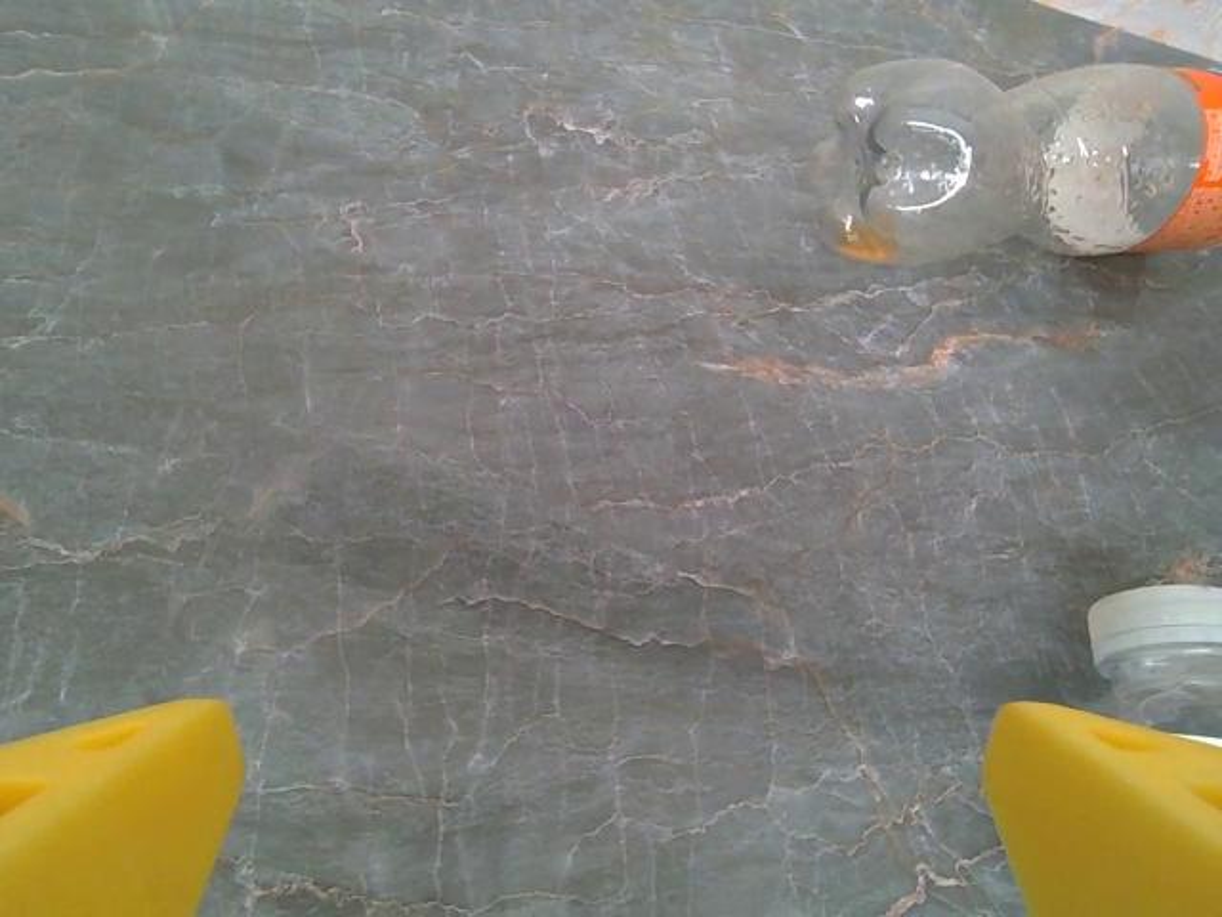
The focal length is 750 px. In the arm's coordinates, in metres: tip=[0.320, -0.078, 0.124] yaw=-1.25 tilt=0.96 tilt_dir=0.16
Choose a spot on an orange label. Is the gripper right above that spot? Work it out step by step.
Orange label: at (1180, 234)
Going straight down, the gripper lands at: (517, 801)
Gap right in the picture ≈ 0.246 m
Gap up in the picture ≈ 0.205 m
Picture right, in the arm's axes = (cos(yaw), sin(yaw)) = (cos(-1.25), sin(-1.25)) = (0.315, -0.949)
Picture up, in the arm's axes = (-sin(yaw), cos(yaw)) = (0.949, 0.315)
Move = gap right · picture right + gap up · picture up = 0.246 · (0.315, -0.949) + 0.205 · (0.949, 0.315) = (0.272, -0.169) m
Goal = tip + move = (0.320, -0.078) + (0.272, -0.169) = (0.592, -0.247) m
Distance to move = √(0.272² + (-0.169)²) = 0.320 m
Lined up (within 0.02 m)? 0.320 ≥ 0.02, so no
